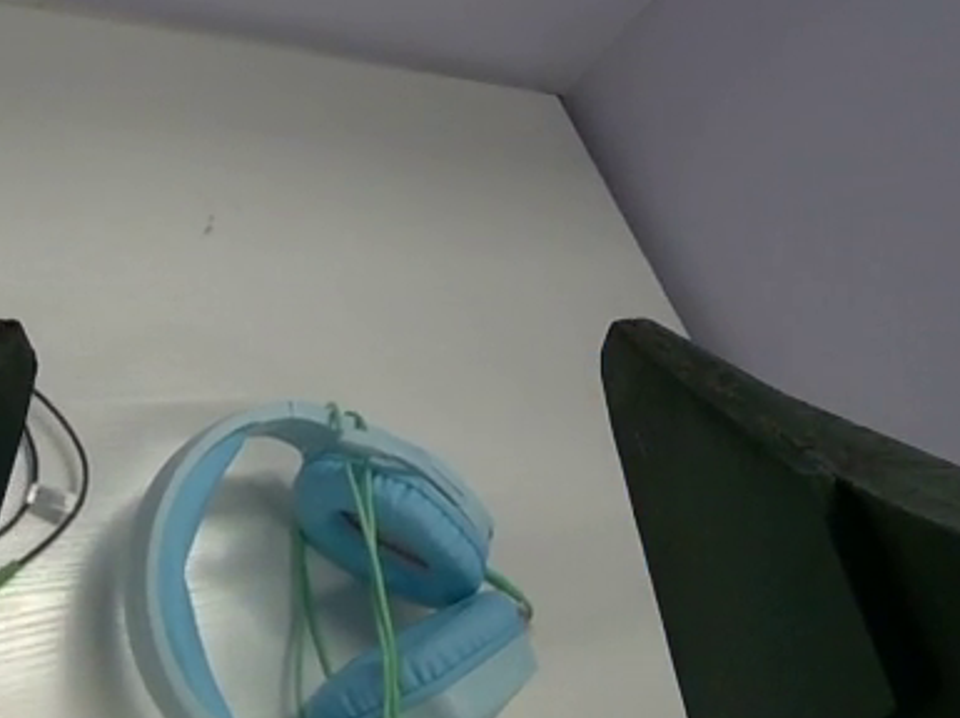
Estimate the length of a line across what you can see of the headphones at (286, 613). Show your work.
Physical span ~ 19.1 cm
Opposite edges: (145, 684), (487, 513)
Apparent span = sqrt((487 - 145)**2 + (684 - 513)**2) = 382 px
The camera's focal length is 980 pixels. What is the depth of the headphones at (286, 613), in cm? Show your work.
Depth = focal length * physical span / apparent span = 980 * 19.1 / 382 = 49.0 cm
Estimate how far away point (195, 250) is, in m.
0.641
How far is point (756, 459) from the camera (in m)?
0.096
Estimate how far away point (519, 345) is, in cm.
74.7
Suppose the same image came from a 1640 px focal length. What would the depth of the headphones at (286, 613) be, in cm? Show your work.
Depth = focal length * physical span / apparent span = 1640 * 19.1 / 382 = 82.0 cm
